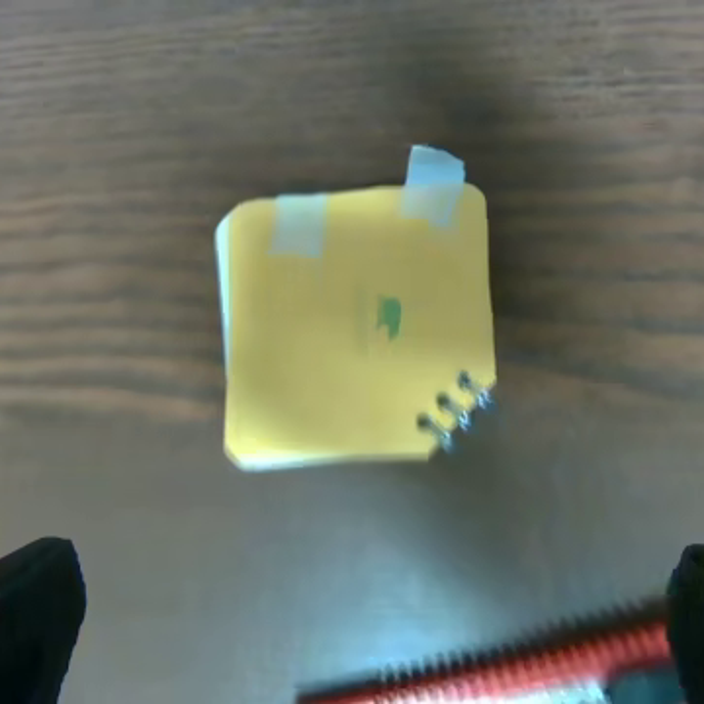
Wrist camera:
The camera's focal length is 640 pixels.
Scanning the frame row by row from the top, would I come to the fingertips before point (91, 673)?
yes
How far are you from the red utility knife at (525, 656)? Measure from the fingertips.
118 millimetres
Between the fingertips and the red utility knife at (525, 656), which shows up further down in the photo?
the red utility knife at (525, 656)
